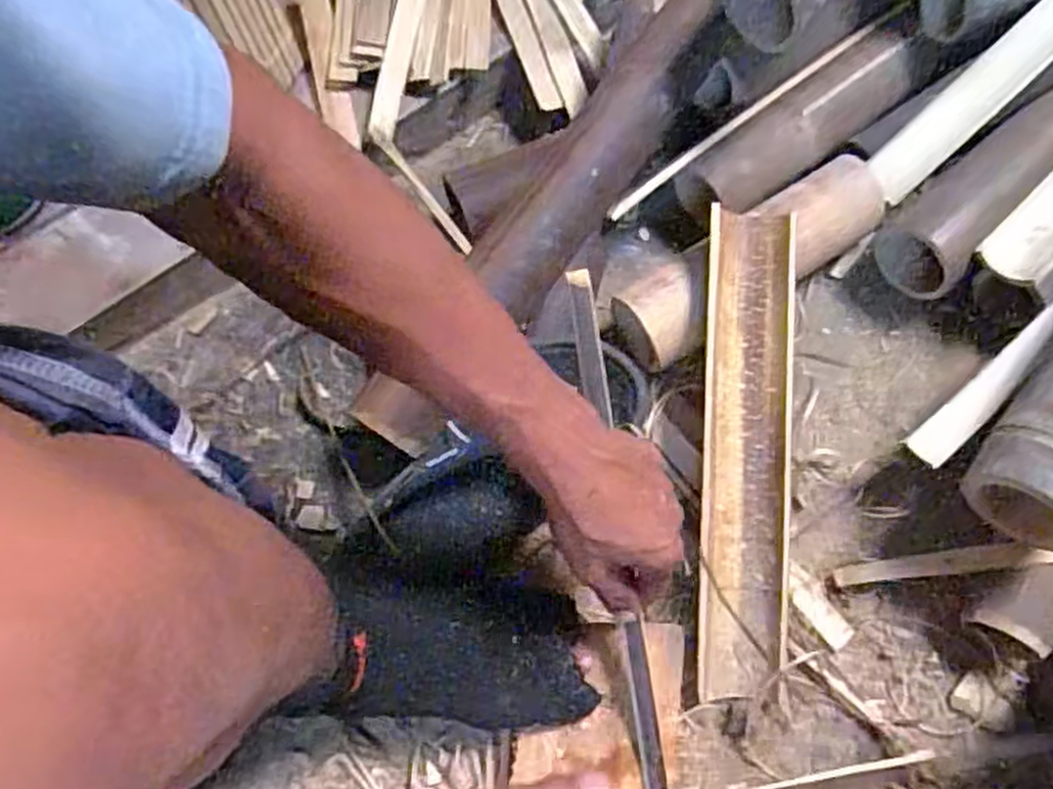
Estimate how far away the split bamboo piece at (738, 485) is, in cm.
59.8
